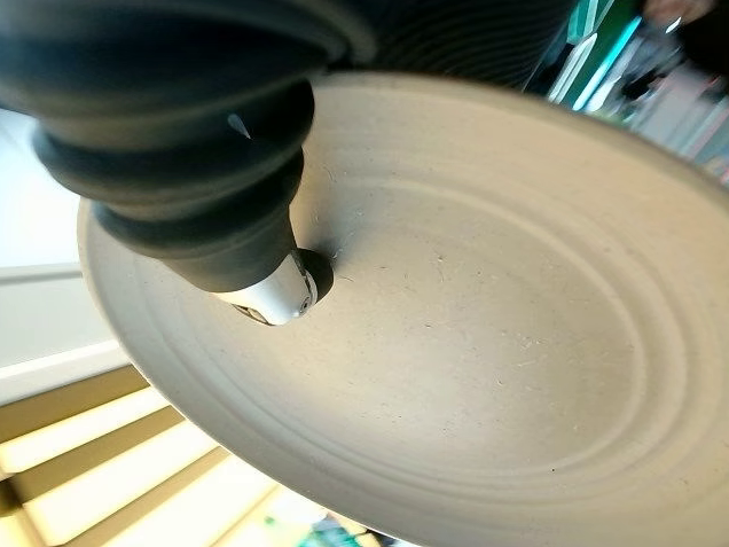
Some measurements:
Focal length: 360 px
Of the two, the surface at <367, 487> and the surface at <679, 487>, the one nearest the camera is the surface at <679, 487>.
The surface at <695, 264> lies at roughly 7.6 centimetres from the camera.
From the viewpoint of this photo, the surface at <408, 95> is 7.1 centimetres away.
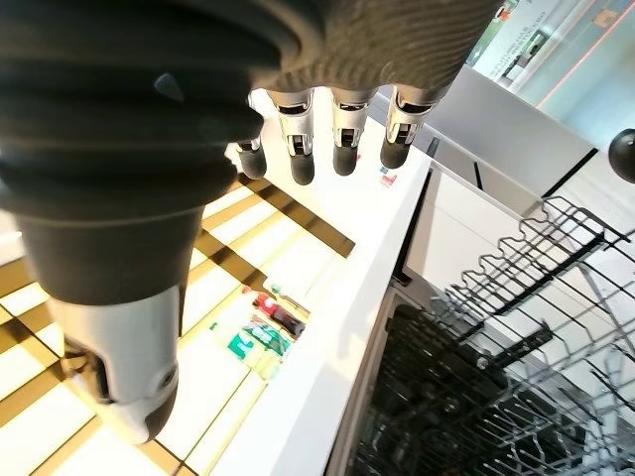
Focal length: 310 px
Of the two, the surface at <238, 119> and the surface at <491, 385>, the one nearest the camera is the surface at <238, 119>.
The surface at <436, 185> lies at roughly 95.4 centimetres from the camera.
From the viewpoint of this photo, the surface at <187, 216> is 6.3 centimetres away.
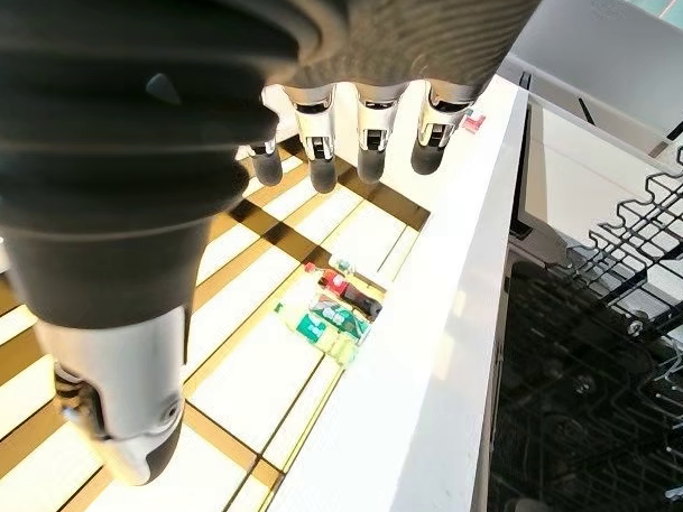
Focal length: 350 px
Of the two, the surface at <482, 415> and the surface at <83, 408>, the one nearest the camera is the surface at <83, 408>.
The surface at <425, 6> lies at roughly 7.1 centimetres from the camera.
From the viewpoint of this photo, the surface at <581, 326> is 44.2 centimetres away.
